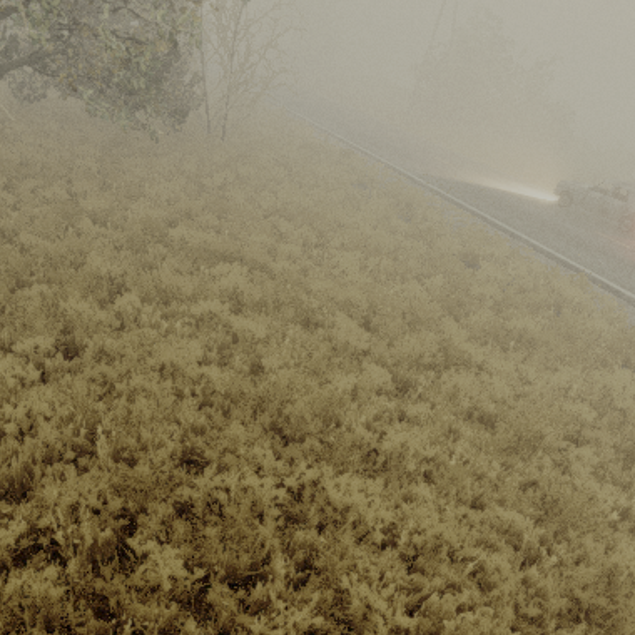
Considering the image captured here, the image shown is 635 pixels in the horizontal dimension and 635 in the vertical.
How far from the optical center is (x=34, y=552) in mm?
4294

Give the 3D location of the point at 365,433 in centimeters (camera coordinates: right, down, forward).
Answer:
(55, 138, 616)

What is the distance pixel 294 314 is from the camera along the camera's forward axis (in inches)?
349

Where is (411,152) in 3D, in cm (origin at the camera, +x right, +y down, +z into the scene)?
(437, -756, 2668)

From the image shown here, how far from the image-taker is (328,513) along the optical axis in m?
5.05

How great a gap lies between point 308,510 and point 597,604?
8.80 feet

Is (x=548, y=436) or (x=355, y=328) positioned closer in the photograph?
(x=548, y=436)

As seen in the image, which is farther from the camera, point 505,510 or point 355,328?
point 355,328

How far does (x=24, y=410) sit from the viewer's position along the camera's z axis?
5028 mm

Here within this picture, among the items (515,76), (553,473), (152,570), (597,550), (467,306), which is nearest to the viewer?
(152,570)

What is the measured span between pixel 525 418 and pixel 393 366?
216 centimetres

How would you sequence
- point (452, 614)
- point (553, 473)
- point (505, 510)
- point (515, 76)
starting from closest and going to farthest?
point (452, 614), point (505, 510), point (553, 473), point (515, 76)

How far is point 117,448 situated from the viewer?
5.35 m

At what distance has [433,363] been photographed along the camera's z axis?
8.51 metres

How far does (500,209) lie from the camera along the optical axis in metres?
19.3

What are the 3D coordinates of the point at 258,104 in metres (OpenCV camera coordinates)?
(-3.41, -11.67, 31.45)

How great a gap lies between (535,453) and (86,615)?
5.61 m

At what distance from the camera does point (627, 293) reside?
13.7 metres

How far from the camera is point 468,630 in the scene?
4.14 m

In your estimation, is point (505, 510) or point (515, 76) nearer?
point (505, 510)
